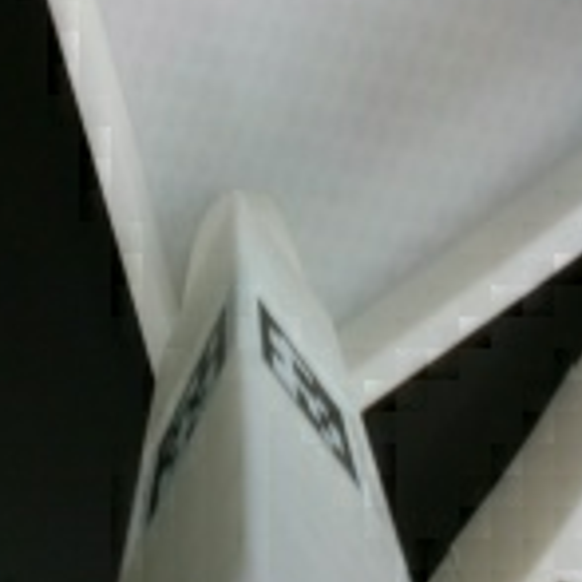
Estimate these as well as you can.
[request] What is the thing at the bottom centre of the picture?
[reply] It is a pale, angular piece with a ridge down its middle and a black-and-white patterned marker on each of its two visible faces.
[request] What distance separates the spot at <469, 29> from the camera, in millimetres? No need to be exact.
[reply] ~185 mm.
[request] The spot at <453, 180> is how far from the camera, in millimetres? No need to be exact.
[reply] ~190 mm.
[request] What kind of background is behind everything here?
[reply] A plain, nearly black background
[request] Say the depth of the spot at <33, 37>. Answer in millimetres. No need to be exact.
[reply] ~174 mm.
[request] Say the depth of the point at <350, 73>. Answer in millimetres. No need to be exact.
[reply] ~184 mm.
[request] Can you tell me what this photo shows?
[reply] It is a blurry close-up of whitish parts, including a flat panel with raised edges and an angular piece with patterned markers, against a dark background.
